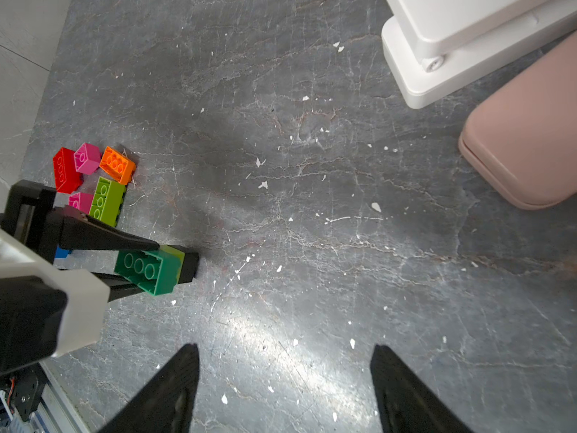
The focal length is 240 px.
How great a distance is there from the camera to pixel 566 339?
0.15 metres

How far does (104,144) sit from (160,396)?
0.44m

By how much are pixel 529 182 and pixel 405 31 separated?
11.1 centimetres

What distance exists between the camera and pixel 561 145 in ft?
0.45

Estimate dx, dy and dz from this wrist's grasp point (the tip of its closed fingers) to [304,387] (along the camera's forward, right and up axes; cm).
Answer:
(11.4, 1.2, -8.7)

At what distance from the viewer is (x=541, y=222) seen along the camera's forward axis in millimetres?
157

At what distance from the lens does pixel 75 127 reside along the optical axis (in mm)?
433

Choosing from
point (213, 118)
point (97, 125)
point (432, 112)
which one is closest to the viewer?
point (432, 112)

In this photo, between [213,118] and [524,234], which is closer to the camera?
[524,234]

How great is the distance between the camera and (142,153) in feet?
1.13

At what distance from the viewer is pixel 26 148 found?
0.57m

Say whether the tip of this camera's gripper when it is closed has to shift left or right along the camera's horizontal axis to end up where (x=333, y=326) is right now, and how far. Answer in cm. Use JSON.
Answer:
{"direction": "right", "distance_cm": 3.7}

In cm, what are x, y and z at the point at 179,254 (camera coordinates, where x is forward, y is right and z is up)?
(24.8, -11.1, -3.6)

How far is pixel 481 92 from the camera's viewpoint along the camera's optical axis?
0.18 m

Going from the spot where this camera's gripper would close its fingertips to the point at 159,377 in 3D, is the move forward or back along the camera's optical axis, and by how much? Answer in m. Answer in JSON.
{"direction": "back", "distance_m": 0.021}

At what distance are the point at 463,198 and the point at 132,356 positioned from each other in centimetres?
38.9

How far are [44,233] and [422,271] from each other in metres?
0.27

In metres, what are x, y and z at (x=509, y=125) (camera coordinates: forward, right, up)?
(0.146, 0.134, 0.052)

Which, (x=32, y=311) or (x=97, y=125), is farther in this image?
(x=97, y=125)

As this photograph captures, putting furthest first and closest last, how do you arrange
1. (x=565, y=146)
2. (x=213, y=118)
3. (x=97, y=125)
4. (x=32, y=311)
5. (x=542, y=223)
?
(x=97, y=125) → (x=213, y=118) → (x=542, y=223) → (x=565, y=146) → (x=32, y=311)

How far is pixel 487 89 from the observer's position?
0.580 ft

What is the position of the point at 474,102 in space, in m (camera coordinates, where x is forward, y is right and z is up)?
(0.179, 0.138, 0.079)

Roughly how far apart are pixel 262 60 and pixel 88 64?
385 mm

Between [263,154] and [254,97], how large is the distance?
65mm

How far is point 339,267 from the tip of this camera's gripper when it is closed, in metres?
0.12

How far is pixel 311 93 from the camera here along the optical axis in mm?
239

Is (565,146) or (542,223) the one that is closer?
(565,146)
